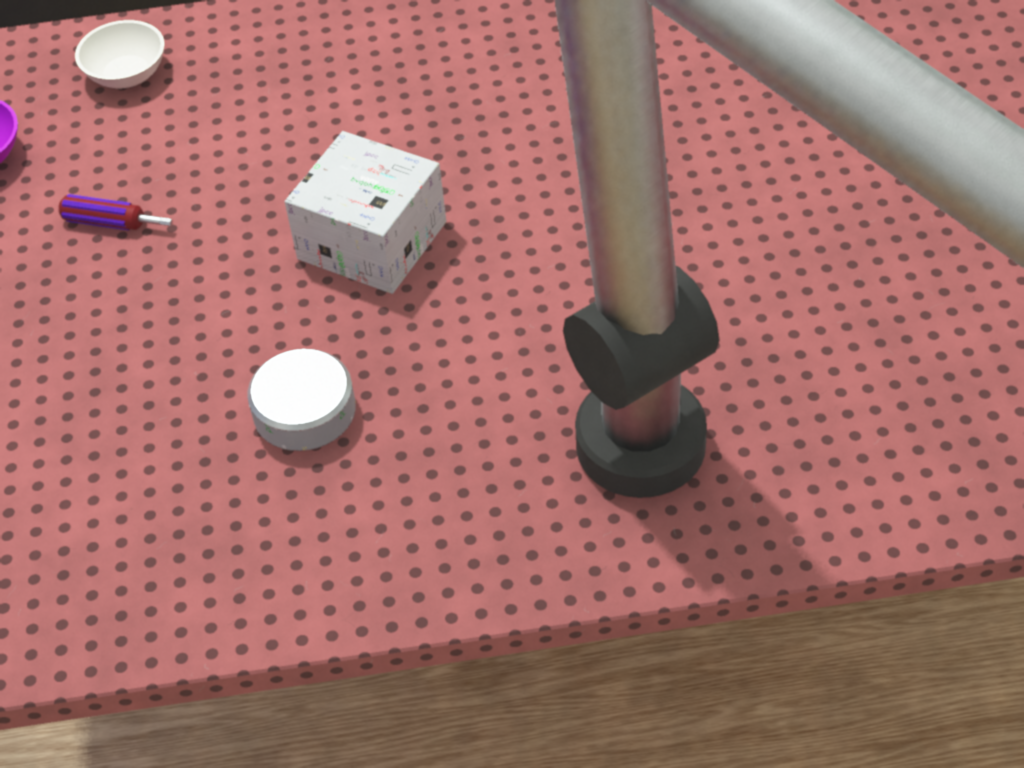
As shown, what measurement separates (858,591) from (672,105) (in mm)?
546

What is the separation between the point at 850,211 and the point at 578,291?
257mm

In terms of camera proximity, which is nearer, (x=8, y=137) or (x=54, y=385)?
(x=54, y=385)

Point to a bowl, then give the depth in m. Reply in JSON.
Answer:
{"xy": [120, 53], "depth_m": 1.756}

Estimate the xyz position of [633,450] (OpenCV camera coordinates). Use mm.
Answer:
(94, 52, 1375)

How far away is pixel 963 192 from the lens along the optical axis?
3.120ft

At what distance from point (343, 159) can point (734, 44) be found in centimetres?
60.5

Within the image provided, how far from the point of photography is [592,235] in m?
1.225

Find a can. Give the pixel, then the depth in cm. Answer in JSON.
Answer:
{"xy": [301, 399], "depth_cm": 142.7}

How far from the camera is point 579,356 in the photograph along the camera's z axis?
1318 mm

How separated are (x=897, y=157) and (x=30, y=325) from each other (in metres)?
0.855

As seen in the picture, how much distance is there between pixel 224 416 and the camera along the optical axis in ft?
4.810

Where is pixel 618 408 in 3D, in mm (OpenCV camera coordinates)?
(78, 18, 1304)

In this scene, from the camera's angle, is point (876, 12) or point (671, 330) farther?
point (876, 12)

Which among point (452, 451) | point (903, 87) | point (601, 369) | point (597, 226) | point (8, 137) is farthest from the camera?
point (8, 137)

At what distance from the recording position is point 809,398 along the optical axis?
1443 millimetres

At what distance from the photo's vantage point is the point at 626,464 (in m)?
1.368

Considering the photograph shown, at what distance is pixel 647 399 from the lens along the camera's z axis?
4.346 ft

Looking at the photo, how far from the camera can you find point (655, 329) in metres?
1.272
